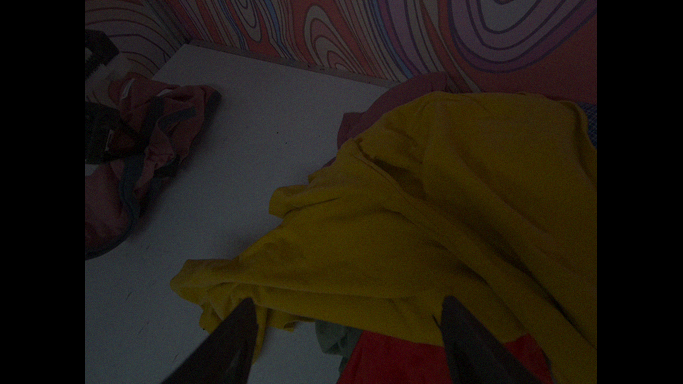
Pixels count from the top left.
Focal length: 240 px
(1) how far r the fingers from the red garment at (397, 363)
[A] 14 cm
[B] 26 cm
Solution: A
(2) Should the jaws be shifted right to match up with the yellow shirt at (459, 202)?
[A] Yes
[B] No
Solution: A
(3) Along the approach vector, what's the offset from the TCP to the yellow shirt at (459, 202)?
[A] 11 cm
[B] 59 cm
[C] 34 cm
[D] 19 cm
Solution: A
